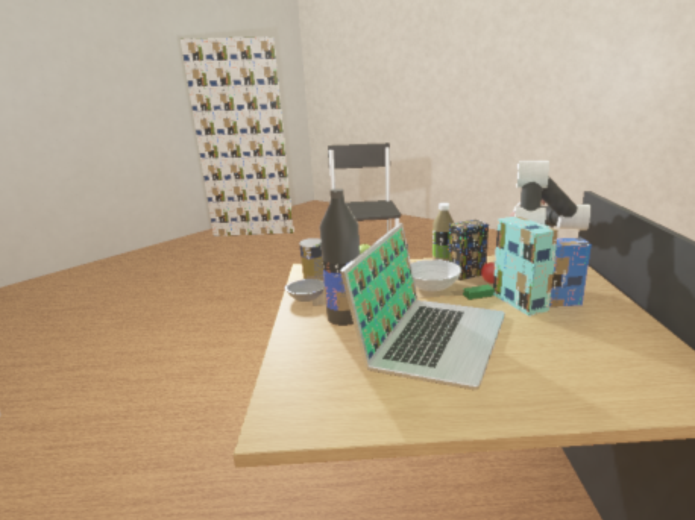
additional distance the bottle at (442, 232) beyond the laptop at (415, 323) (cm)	32
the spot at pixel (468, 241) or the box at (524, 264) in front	box at (524, 264)
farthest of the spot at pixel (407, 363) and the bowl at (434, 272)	bowl at (434, 272)
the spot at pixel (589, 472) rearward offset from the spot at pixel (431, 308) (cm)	30
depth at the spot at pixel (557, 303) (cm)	119
